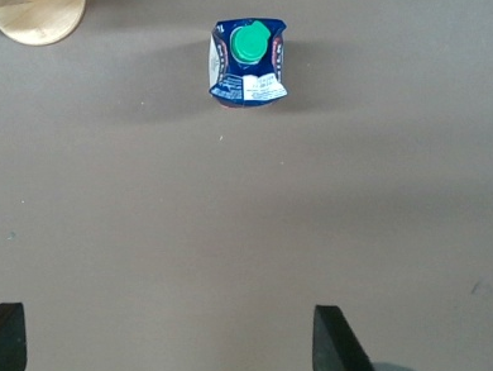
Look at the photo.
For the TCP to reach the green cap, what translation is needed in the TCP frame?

51 mm right, 132 mm up and 261 mm forward, relative to the hand.

